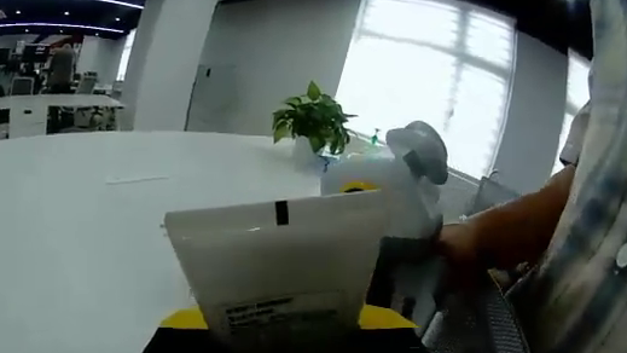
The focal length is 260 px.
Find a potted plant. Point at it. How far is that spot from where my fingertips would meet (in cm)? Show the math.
Where the fingertips would meet: at (276, 286), depth ≈ 12.4 cm
Potted plant: at (313, 119), depth ≈ 111.0 cm
Forward = object depth − fingertip depth = 111.0 − 12.4 = 98.6 cm
Right of the fingertips ≈ 14.6 cm
Down from the fingertips ≈ -36.1 cm
Total distance = √(forward² + right² + down²) = √(98.6² + 14.6² + (-36.1)²) = 106.0 cm
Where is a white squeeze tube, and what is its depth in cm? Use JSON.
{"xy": [278, 270], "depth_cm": 6.6}
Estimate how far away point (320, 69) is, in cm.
259.9
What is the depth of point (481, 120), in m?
1.805
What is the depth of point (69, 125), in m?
2.913
